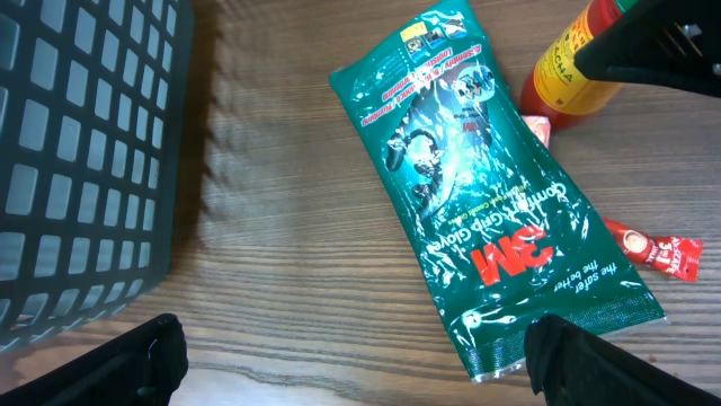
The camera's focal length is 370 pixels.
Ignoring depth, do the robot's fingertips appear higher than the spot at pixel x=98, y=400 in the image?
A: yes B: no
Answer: A
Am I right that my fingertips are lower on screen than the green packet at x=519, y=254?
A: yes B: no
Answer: A
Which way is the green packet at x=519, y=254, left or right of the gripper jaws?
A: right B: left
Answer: A
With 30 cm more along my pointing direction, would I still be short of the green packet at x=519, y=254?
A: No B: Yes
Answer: A
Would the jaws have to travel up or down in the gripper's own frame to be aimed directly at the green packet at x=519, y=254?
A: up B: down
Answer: B
